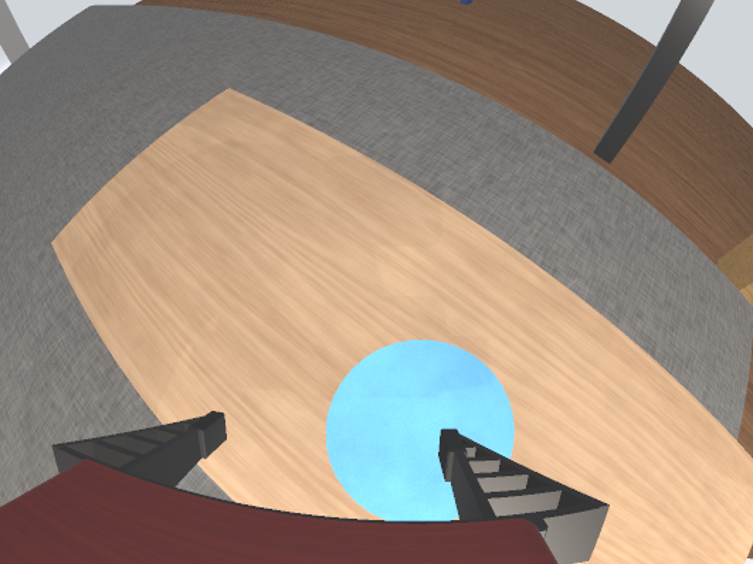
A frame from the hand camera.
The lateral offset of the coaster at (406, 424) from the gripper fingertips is 1.1 in right.
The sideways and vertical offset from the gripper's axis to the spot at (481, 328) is 2.8 in right and 1.2 in up.
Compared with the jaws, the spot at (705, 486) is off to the right.
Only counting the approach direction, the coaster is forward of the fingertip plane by 1.7 in.
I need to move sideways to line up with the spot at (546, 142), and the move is 5.9 in right.
